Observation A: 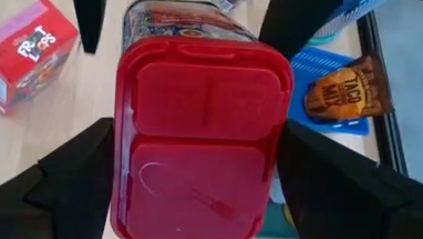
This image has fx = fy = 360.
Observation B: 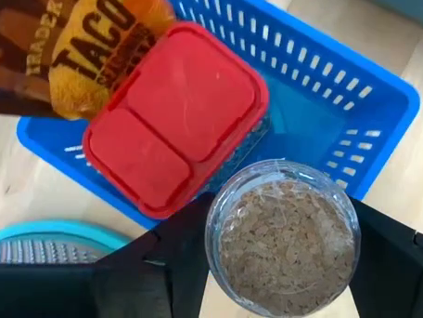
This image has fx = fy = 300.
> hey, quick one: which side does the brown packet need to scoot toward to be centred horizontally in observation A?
Left.
